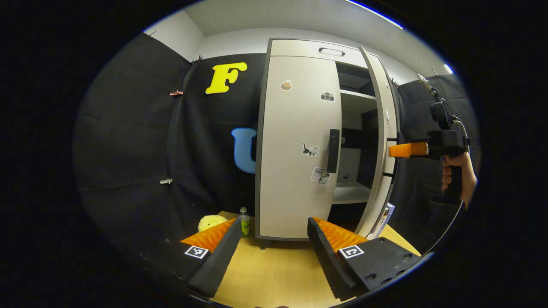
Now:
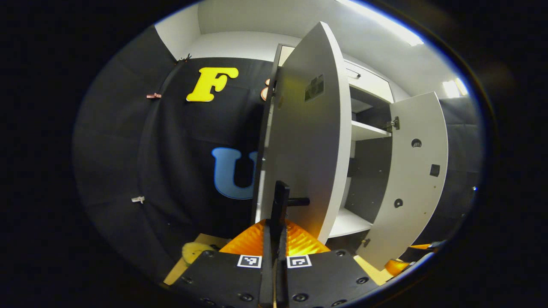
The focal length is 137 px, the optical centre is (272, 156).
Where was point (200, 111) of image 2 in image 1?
[218, 100]
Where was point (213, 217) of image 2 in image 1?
[234, 190]
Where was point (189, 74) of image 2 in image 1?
[204, 72]
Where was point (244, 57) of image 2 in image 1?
[249, 52]
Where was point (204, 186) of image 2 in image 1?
[226, 162]
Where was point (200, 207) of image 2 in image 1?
[222, 182]
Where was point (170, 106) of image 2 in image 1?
[192, 99]
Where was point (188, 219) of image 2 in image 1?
[211, 194]
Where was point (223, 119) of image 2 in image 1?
[239, 106]
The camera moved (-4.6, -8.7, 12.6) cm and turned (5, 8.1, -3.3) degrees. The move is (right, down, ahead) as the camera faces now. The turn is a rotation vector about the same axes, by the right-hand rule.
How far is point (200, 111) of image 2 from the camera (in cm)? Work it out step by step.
Match in image 1: (218, 100)
Lens distortion: too large to triangulate
Depth: about 63.0 cm
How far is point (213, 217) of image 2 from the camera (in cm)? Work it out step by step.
Match in image 1: (234, 190)
Lens distortion: too large to triangulate
Depth: about 65.9 cm
